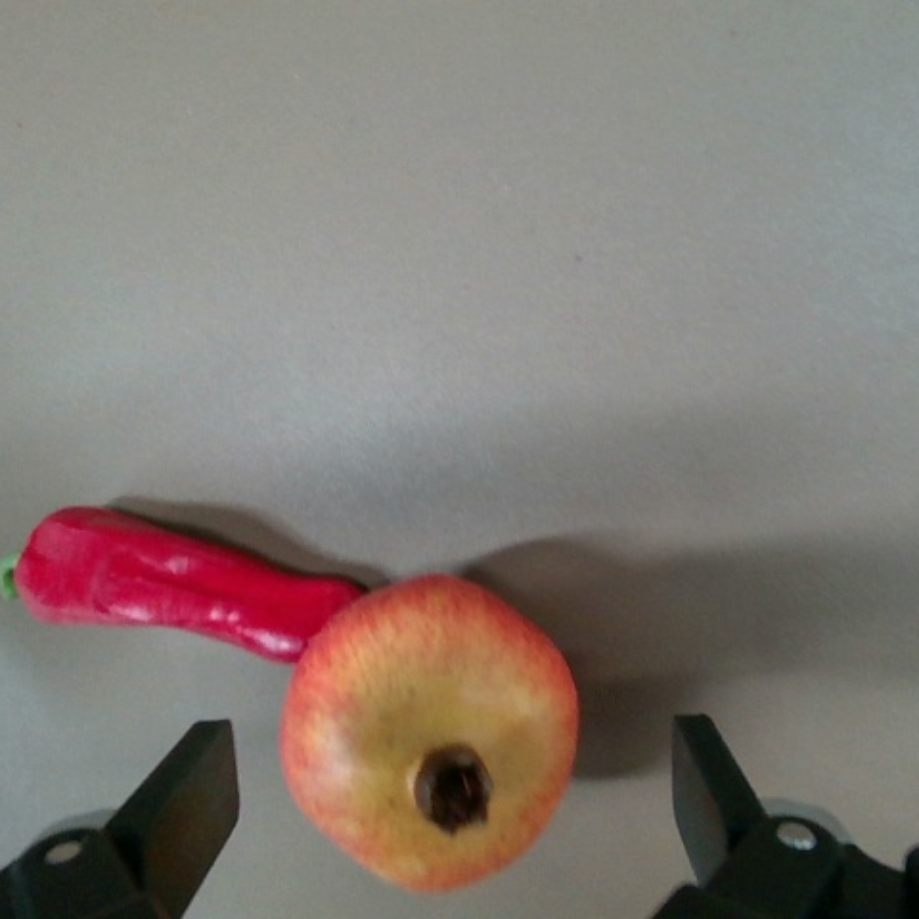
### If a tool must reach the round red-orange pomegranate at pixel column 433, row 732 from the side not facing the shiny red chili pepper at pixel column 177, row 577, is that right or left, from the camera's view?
right

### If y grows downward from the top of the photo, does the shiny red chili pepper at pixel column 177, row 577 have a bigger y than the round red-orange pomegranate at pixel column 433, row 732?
no

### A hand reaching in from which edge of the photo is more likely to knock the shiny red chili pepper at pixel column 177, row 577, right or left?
left

